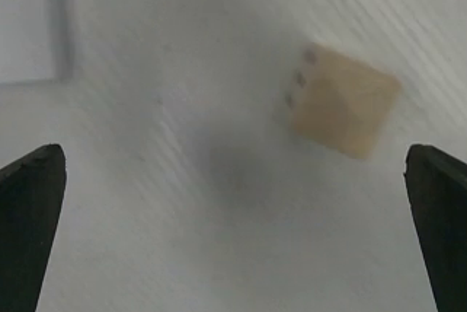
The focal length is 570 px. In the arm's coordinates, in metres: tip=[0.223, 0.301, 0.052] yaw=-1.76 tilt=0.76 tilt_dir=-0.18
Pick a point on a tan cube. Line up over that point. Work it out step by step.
Tan cube: pixel (345, 98)
Spot straight below the gripper: (241, 102)
Error right in the picture ≈ 0.038 m
Error up in the picture ≈ 0.001 m
Picture right, in the arm's axes = (cos(yaw), sin(yaw)) = (cos(-1.76), sin(-1.76)) = (-0.188, -0.982)
Picture up, in the arm's axes = (-sin(yaw), cos(yaw)) = (0.982, -0.188)
Move = error right · picture right + error up · picture up = 0.038 · (-0.188, -0.982) + 0.001 · (0.982, -0.188) = (-0.006, -0.038) m
Goal = tip + move = (0.223, 0.301) + (-0.006, -0.038) = (0.217, 0.263) m
Distance to move = √((-0.006)² + (-0.038)²) = 0.038 m
Lined up before moving (within 0.02 m)? 0.038 ≥ 0.02, so no
